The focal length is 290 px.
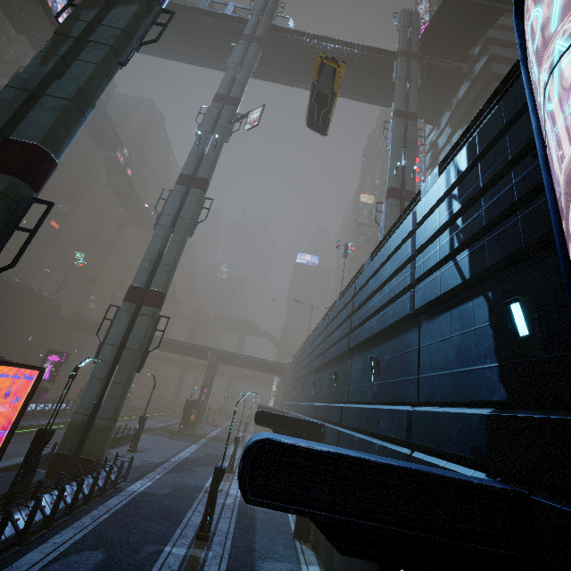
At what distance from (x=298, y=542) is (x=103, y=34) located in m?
21.0

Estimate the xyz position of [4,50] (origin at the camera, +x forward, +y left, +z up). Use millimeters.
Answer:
(51812, 51084, 42664)

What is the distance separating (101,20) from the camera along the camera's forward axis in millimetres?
9945

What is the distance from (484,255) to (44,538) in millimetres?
14952

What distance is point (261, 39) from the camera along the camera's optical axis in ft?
90.6

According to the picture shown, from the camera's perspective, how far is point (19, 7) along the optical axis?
32.5 m

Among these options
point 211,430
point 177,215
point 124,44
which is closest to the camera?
point 124,44

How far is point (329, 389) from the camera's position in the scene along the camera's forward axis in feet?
53.2

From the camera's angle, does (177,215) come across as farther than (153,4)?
Yes

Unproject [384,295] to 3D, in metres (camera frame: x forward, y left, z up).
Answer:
(10.20, -3.52, -0.37)

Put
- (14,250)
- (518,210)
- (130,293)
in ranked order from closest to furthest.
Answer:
(518,210) < (130,293) < (14,250)

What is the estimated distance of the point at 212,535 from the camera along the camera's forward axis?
11742 mm

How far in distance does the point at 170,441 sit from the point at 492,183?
108ft

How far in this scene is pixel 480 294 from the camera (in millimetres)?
5570

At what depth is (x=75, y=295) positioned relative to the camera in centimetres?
6631

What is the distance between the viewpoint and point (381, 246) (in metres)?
13.2

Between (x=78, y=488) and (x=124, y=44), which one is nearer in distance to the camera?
(x=124, y=44)

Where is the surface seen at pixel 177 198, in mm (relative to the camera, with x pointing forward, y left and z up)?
(19922, 7564, 6070)

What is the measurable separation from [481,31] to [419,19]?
9224mm

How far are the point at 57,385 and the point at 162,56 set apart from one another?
5537 cm

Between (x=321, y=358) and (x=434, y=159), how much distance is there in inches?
1254

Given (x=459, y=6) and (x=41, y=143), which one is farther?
(x=459, y=6)

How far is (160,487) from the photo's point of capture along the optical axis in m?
15.7
